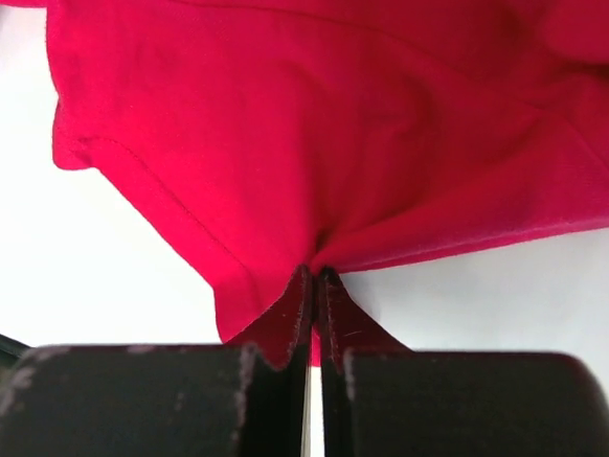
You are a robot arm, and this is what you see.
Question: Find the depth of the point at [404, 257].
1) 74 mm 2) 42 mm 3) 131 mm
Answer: 3)

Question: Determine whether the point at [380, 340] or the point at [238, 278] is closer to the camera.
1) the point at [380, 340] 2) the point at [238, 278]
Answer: 1)

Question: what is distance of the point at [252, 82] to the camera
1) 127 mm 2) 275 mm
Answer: 1)

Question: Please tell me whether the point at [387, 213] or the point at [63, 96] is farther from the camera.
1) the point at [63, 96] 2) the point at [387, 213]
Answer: 1)

